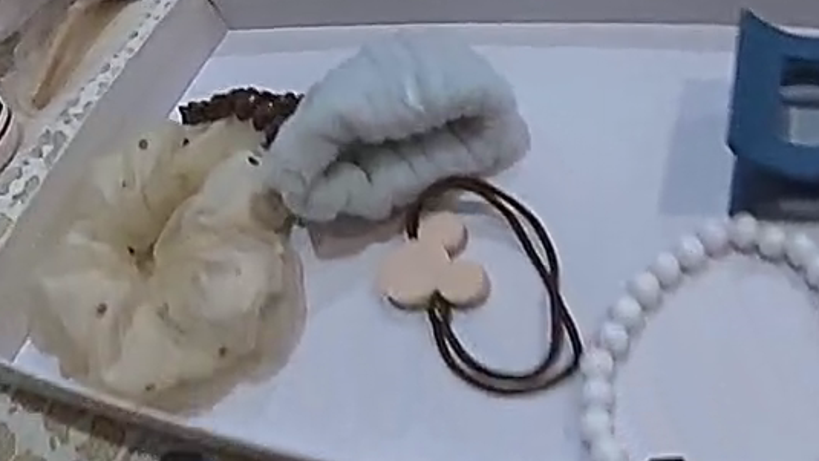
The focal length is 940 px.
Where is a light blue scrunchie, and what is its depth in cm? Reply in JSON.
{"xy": [411, 117], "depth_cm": 30.0}
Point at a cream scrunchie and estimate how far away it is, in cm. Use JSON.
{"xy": [172, 282], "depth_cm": 30.1}
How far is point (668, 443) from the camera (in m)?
0.238
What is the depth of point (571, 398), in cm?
25.7
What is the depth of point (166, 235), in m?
0.312
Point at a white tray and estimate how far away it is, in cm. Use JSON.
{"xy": [614, 40], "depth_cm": 34.6}
